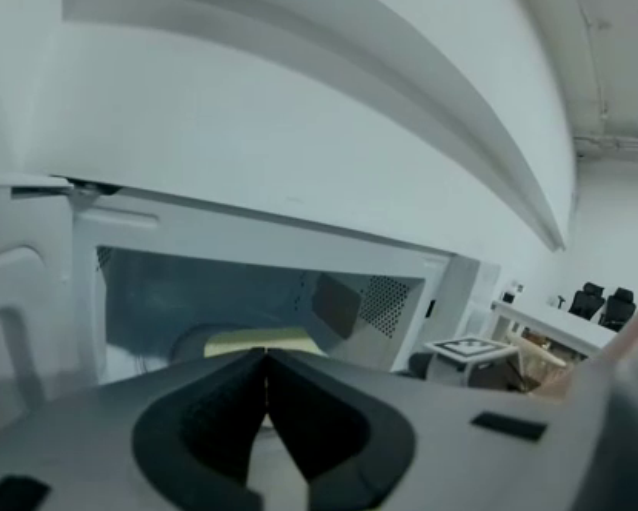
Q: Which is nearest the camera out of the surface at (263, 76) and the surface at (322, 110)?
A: The surface at (263, 76)
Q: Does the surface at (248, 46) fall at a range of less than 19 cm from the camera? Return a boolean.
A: False
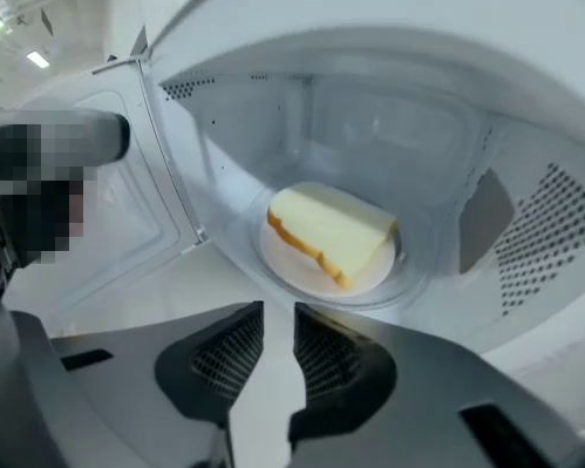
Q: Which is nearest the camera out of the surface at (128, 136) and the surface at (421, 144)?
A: The surface at (128, 136)
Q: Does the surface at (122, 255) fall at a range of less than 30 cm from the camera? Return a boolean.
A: True
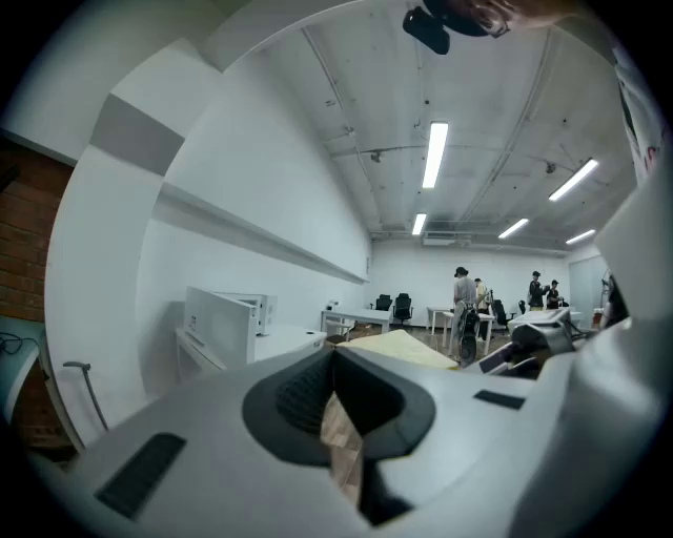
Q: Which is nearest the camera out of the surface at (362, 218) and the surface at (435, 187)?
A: The surface at (435, 187)
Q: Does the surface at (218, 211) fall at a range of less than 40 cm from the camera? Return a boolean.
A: False
